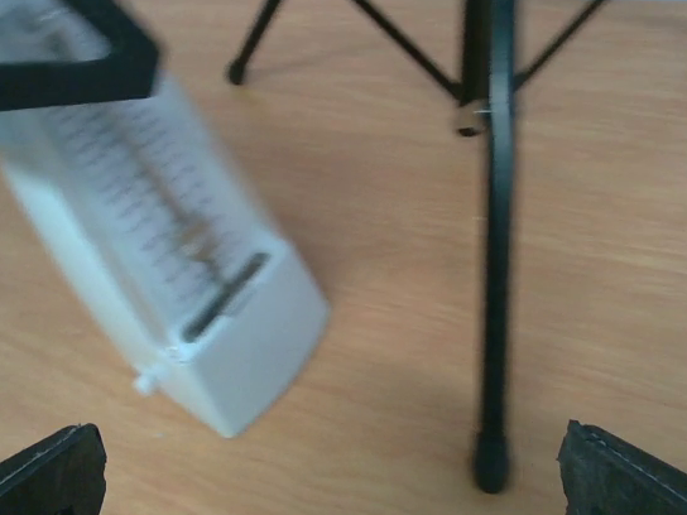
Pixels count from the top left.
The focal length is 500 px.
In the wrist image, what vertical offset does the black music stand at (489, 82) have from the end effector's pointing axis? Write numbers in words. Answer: Up by two inches.
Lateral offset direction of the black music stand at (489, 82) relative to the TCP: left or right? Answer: Right.
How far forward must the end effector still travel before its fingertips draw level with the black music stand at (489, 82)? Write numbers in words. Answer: Five inches.
